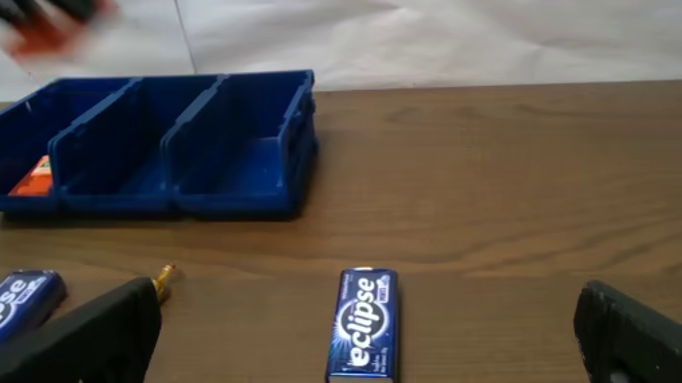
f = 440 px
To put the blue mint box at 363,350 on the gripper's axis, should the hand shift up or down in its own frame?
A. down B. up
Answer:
A
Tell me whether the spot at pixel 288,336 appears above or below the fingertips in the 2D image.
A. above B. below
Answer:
B
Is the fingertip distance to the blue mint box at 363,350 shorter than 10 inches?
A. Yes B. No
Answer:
A
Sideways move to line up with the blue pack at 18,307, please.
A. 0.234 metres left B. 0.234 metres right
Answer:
A
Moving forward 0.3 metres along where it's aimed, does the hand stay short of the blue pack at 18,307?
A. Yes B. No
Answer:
B
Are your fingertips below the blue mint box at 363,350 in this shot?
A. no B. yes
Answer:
A
